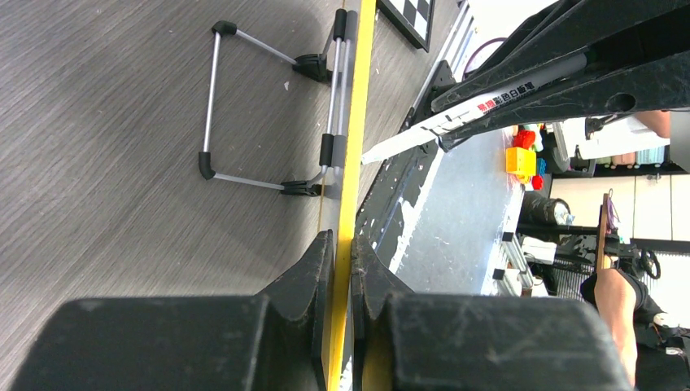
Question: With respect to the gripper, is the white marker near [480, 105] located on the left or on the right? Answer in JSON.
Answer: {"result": "right"}

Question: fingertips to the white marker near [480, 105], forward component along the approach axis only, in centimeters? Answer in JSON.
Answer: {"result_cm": 6.0}

